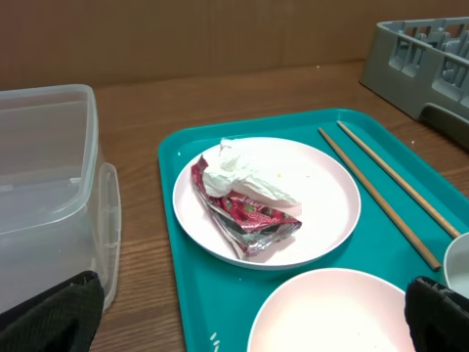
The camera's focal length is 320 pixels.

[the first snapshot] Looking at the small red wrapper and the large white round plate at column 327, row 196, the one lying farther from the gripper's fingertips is the large white round plate.
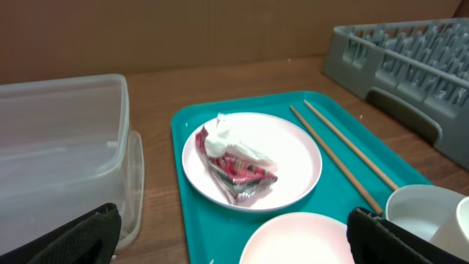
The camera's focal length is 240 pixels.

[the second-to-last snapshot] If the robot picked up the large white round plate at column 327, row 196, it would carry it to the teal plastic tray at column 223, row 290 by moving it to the left in the frame.
